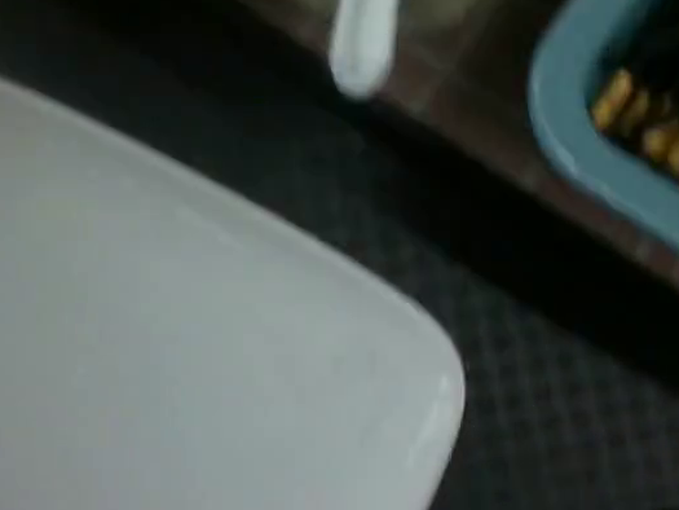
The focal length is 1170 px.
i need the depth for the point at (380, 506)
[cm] 36.0 centimetres
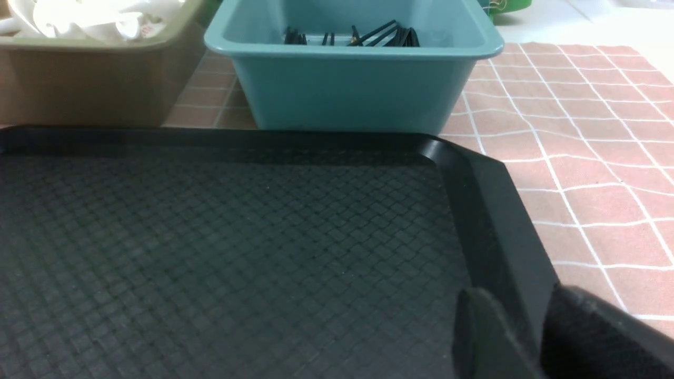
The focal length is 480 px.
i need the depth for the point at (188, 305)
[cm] 27.2 centimetres
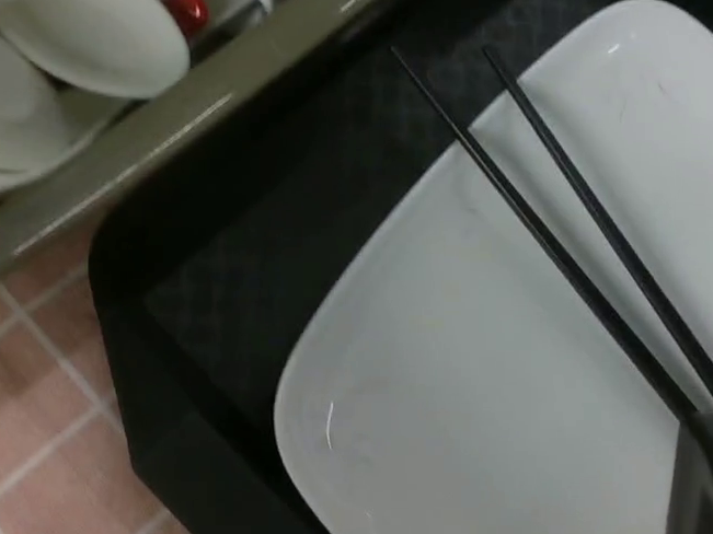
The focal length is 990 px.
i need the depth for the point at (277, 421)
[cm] 31.5 centimetres
